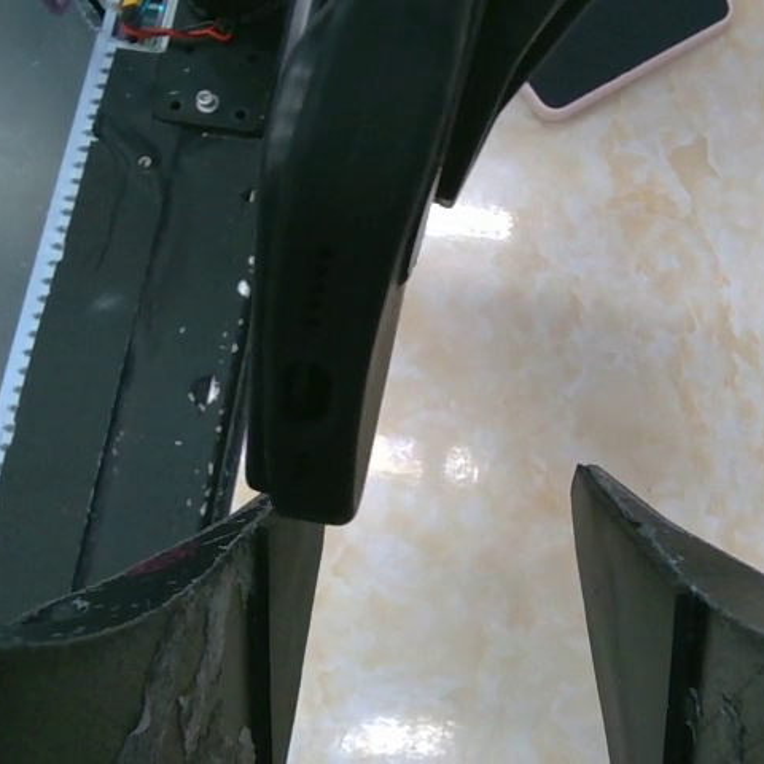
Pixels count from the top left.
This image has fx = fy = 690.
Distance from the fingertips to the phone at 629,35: 15.6 in.
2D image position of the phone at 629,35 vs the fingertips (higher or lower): Higher.
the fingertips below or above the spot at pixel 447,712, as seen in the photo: Above.
